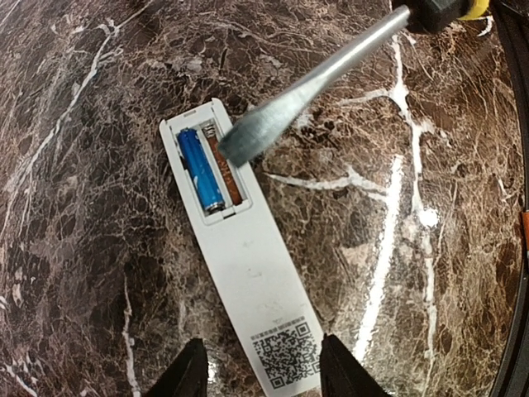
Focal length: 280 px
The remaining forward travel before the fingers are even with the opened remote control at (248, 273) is 1.3 in.
